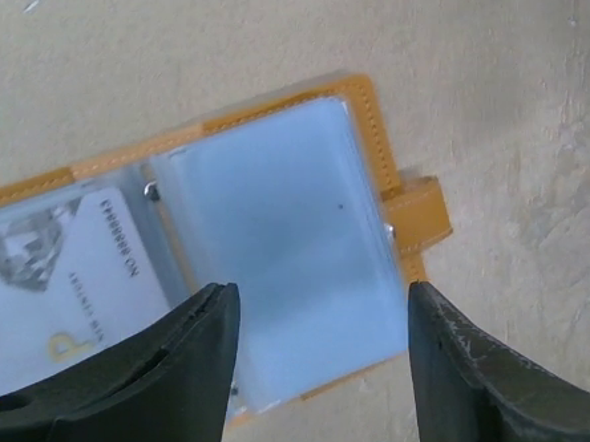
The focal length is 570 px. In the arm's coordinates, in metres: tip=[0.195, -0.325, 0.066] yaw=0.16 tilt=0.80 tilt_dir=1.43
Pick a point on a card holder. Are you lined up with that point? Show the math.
Card holder: at (262, 201)
Where the gripper would land if lowered vertically: (289, 266)
Gap right in the picture ≈ -0.009 m
Gap up in the picture ≈ 0.022 m
Picture right, in the arm's axes = (cos(yaw), sin(yaw)) = (cos(0.16), sin(0.16)) = (0.987, 0.159)
Picture up, in the arm's axes = (-sin(yaw), cos(yaw)) = (-0.159, 0.987)
Move = gap right · picture right + gap up · picture up = -0.009 · (0.987, 0.159) + 0.022 · (-0.159, 0.987) = (-0.012, 0.020) m
Goal = tip + move = (0.195, -0.325) + (-0.012, 0.020) = (0.183, -0.305) m
Distance to move = √((-0.012)² + 0.020²) = 0.023 m
Lined up (within 0.02 m)? 0.023 ≥ 0.02, so no
